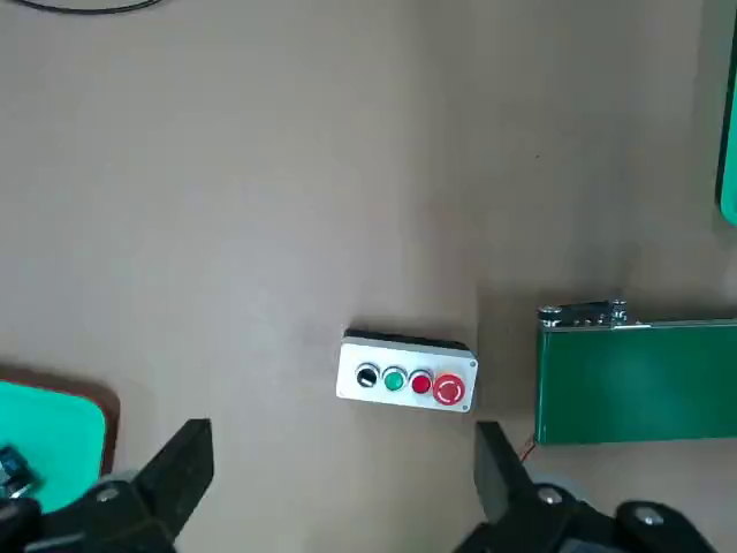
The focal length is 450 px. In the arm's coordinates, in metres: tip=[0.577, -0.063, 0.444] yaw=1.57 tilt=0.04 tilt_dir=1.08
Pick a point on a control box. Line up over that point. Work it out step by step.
Control box: pixel (423, 373)
Going straight down, the gripper lands at: (359, 273)
Offset right in the picture ≈ 0.077 m
Offset up in the picture ≈ -0.115 m
Picture right, in the arm's axes = (cos(yaw), sin(yaw)) = (cos(1.57), sin(1.57)) = (0.001, 1.000)
Picture up, in the arm's axes = (-sin(yaw), cos(yaw)) = (-1.000, 0.001)
Move = offset right × picture right + offset up × picture up = 0.077 × (0.001, 1.000) + (-0.115) × (-1.000, 0.001) = (0.115, 0.077) m
Goal = tip + move = (0.577, -0.063) + (0.115, 0.077) = (0.692, 0.014) m
Length of the move = √(0.115² + 0.077²) = 0.138 m
Lined up before the move (within 0.02 m)? 0.138 ≥ 0.02, so no
